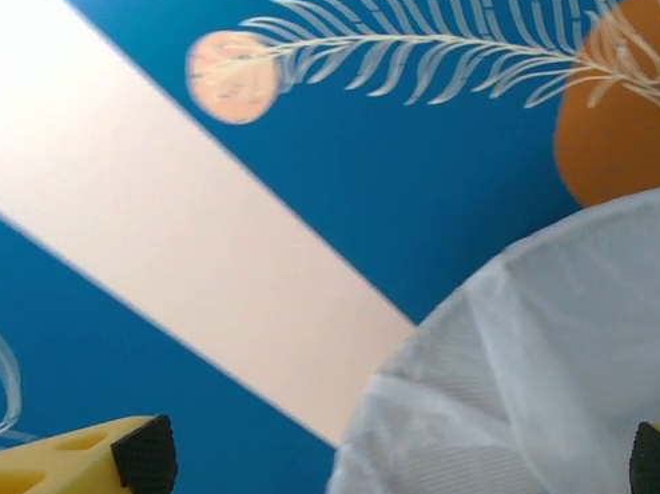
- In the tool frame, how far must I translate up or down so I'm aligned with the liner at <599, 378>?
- Shift 5.1 inches down.
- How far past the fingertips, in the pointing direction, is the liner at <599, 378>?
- Still 6.9 inches.
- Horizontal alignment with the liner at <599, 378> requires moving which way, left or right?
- I'd say right.
